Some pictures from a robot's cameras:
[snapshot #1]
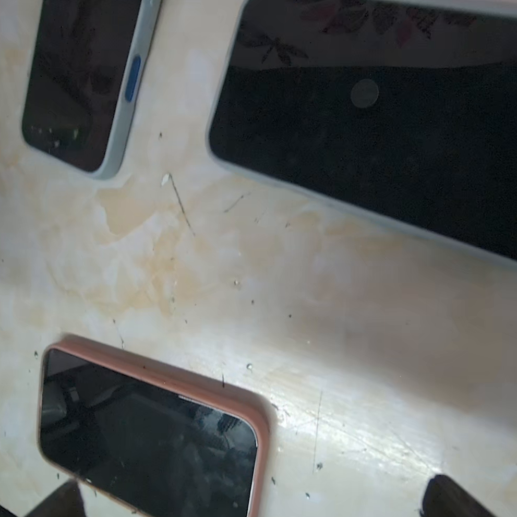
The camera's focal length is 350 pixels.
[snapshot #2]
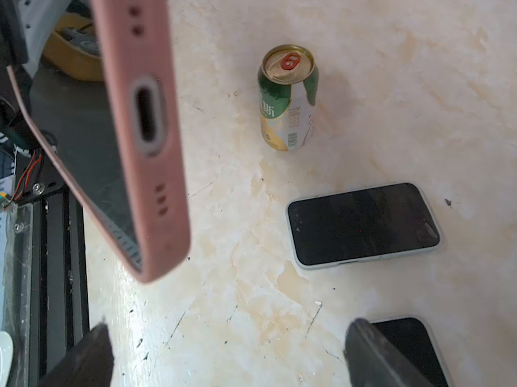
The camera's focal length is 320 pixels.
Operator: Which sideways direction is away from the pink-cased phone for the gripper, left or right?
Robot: right
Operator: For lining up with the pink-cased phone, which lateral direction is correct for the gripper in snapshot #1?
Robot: left
